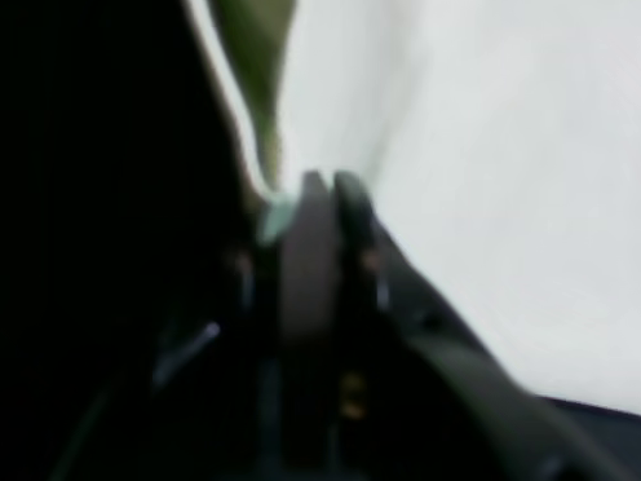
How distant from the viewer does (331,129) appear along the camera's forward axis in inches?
5.39

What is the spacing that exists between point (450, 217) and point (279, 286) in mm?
58

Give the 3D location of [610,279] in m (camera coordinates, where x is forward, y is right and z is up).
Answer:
(0.159, 0.065, -0.009)

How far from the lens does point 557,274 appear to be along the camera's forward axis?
6.06 inches

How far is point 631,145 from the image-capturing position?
0.550 ft

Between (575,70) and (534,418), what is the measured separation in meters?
0.115

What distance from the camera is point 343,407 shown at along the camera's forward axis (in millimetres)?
98

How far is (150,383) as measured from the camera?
7.4 centimetres

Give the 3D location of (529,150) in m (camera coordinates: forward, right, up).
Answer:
(0.153, 0.045, 0.019)

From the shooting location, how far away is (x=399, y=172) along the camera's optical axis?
14.0 centimetres

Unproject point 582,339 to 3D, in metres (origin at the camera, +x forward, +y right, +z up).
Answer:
(0.154, 0.057, -0.022)

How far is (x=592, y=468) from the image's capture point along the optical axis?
0.218 feet

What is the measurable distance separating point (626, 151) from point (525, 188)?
0.033m

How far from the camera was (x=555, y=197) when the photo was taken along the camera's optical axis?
6.12 inches

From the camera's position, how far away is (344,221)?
0.104m
